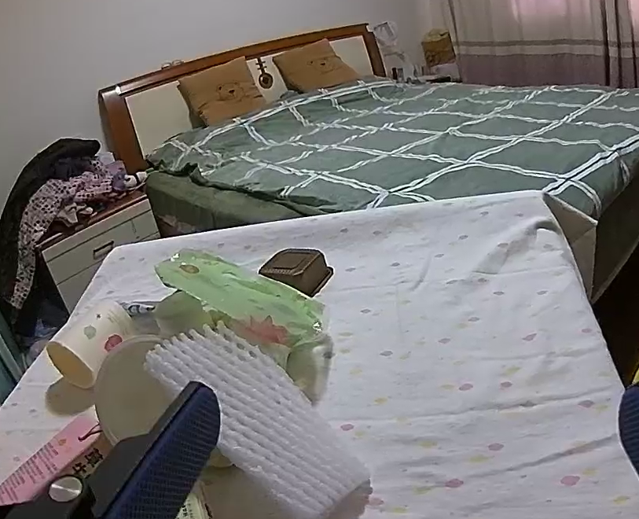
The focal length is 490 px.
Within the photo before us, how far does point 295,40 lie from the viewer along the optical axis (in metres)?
2.839

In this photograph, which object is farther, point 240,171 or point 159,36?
point 159,36

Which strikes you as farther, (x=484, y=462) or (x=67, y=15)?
(x=67, y=15)

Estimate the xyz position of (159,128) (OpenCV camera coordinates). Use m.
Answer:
(-0.879, -0.681, 2.427)

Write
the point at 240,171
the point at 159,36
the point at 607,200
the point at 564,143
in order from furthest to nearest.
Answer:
the point at 159,36 → the point at 240,171 → the point at 564,143 → the point at 607,200

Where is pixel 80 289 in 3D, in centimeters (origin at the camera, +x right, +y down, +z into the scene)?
(-111.6, 13.8, 204.0)

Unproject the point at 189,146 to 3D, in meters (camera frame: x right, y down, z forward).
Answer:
(-0.645, -0.536, 2.254)

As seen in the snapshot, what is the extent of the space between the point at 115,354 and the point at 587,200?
1.039 m

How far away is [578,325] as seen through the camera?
1.155 ft

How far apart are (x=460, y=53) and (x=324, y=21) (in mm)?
1101

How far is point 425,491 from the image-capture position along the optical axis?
26.3 cm

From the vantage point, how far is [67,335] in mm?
430

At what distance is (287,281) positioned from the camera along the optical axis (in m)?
0.498

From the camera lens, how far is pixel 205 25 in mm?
2525

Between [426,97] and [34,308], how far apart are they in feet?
7.383

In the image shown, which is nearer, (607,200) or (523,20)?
(607,200)

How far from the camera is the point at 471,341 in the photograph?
1.231 feet

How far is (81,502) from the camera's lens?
7.3cm

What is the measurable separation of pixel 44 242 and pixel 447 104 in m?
1.990

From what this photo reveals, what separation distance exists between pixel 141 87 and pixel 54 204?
80.9cm

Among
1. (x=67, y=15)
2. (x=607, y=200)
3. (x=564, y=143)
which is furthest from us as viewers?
(x=67, y=15)

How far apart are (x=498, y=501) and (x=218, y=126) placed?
227.8 centimetres

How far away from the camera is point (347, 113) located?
2434 millimetres
